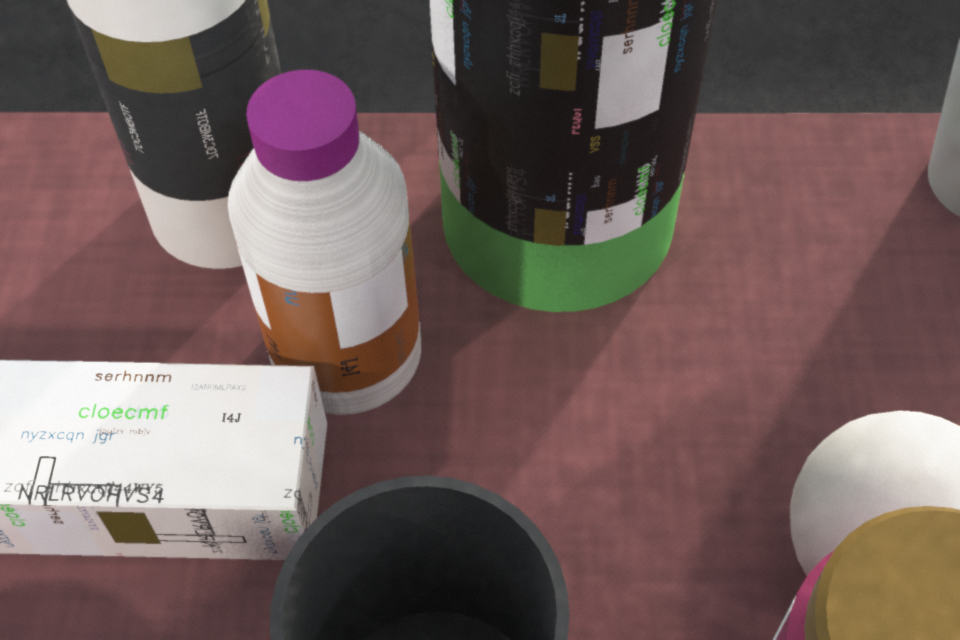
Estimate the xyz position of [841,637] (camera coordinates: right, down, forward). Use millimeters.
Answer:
(75, 66, 263)

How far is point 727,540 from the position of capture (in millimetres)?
412

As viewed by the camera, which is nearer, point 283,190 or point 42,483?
point 283,190

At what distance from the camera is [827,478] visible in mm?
366

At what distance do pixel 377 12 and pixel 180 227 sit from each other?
1154 mm

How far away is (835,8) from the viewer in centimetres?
155.2

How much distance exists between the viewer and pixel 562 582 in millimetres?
308

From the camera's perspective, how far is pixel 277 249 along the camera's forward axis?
1.205 feet

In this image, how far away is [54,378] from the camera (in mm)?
403

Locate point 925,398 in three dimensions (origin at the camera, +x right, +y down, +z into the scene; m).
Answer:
(0.154, 0.027, 0.440)

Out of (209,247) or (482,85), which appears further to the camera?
(209,247)

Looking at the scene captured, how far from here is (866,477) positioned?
357 millimetres

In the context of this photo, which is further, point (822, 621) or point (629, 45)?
point (629, 45)

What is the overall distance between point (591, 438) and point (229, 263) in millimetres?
150

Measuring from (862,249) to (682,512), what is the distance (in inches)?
5.16

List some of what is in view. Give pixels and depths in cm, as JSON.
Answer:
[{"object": "bottle", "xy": [327, 242], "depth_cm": 36.5}]

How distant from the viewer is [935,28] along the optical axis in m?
1.53

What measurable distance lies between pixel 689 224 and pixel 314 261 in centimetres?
17.3
